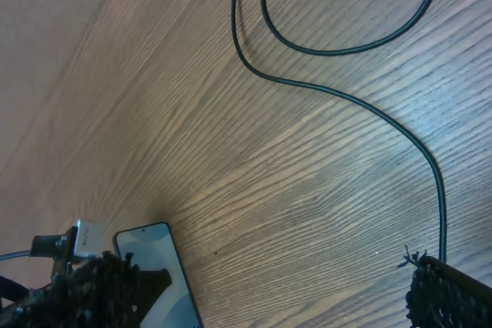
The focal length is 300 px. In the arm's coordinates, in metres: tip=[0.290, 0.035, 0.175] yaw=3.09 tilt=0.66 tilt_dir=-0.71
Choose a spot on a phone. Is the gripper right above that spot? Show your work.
Phone: pixel (147, 240)
Spot straight below the gripper: (387, 196)
Error right in the picture ≈ -0.282 m
Error up in the picture ≈ -0.080 m
Picture right, in the arm's axes = (cos(yaw), sin(yaw)) = (cos(3.09), sin(3.09)) = (-0.999, 0.052)
Picture up, in the arm's axes = (-sin(yaw), cos(yaw)) = (-0.052, -0.999)
Move = error right × picture right + error up × picture up = -0.282 × (-0.999, 0.052) + (-0.080) × (-0.052, -0.999) = (0.286, 0.065) m
New position = tip + move = (0.290, 0.035) + (0.286, 0.065) = (0.576, 0.100) m
Distance to move = √(0.286² + 0.065²) = 0.293 m
Lined up (within 0.02 m)? 0.293 ≥ 0.02, so no
